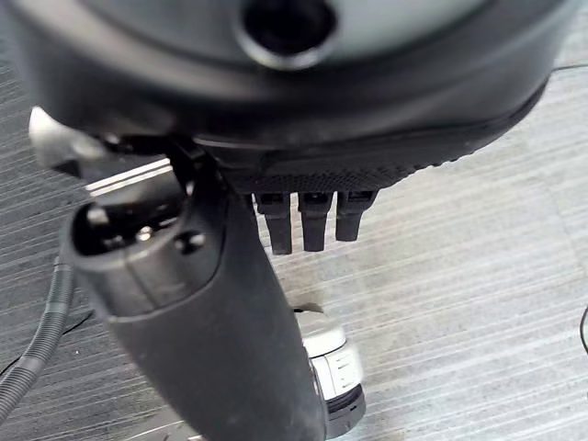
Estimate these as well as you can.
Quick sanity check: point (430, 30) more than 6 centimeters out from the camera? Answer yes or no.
No
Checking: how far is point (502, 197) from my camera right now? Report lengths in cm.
59.1 centimeters
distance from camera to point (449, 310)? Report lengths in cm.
56.5 centimeters
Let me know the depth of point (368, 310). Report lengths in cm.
57.7 centimeters
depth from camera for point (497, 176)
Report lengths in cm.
59.9 centimeters
